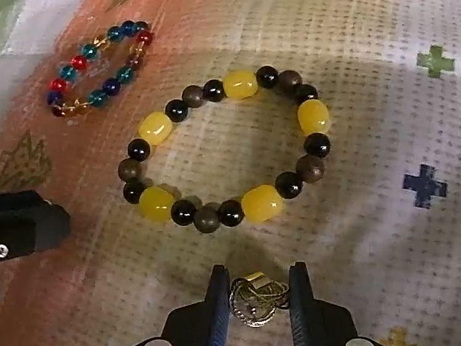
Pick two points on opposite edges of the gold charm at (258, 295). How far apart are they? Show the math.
True size ≈ 1.9 cm
Edge pixels: (258, 272), (258, 327)
Apparent size = 327 - 272 = 55 px
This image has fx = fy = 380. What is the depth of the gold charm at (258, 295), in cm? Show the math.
Depth = focal length · true size / apparent size = 380 · 1.9 / 55 = 13.1 cm
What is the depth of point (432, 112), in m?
0.13
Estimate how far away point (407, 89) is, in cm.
14.0
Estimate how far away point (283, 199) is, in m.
0.13
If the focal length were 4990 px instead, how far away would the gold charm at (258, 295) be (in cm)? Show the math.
Depth = focal length · true size / apparent size = 4990 · 1.9 / 55 = 172.4 cm
